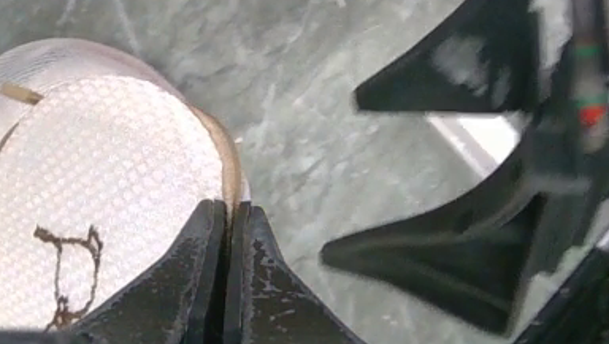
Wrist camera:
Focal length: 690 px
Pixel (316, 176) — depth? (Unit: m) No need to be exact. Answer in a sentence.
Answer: The distance between the lens and pixel (316, 176) is 0.48 meters.
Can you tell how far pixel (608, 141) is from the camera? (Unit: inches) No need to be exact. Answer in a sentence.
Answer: From where the picture was taken, pixel (608, 141) is about 8 inches away.
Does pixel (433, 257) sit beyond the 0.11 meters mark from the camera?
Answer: Yes.
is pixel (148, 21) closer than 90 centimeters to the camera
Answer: Yes.
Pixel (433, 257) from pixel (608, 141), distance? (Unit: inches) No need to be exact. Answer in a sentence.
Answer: As the crow flies, pixel (433, 257) to pixel (608, 141) is 3 inches.
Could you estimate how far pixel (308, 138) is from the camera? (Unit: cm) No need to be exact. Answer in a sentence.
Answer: From the viewpoint of this photo, pixel (308, 138) is 48 centimeters away.
